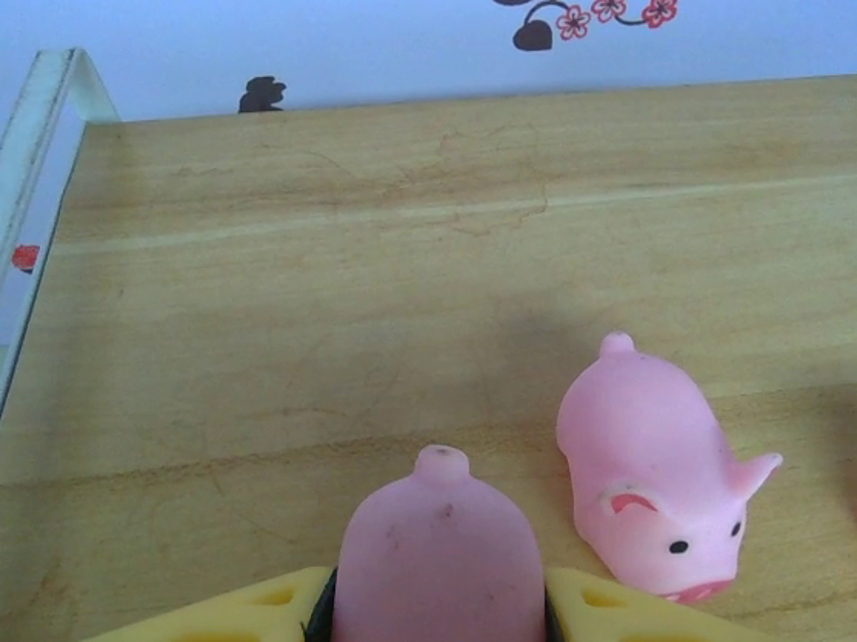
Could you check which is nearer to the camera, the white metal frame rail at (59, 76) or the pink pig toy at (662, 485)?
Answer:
The pink pig toy
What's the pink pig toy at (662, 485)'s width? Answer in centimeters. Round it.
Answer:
4 centimetres
